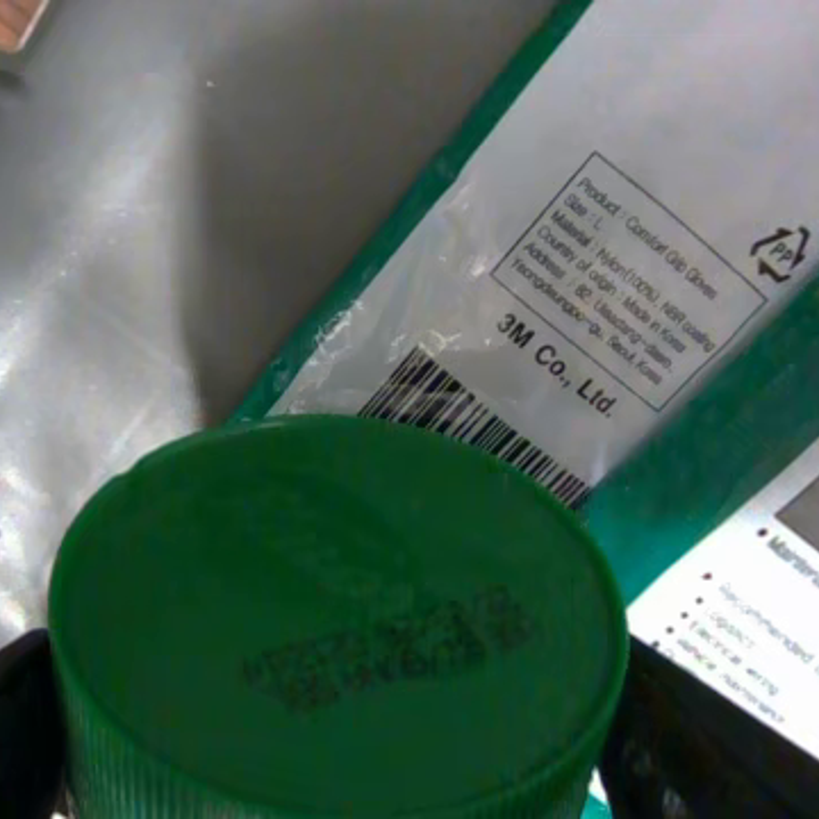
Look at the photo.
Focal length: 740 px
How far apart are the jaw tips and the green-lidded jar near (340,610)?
about 2.0 cm
